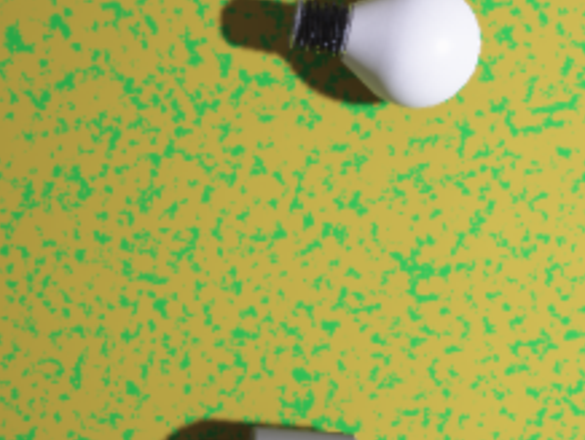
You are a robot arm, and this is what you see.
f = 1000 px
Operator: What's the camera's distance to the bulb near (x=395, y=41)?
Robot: 30.0 cm
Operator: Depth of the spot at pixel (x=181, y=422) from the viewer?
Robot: 34.2 cm
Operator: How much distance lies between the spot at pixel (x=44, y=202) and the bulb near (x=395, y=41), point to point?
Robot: 12.6 cm
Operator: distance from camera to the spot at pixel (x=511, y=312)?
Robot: 34.7 cm
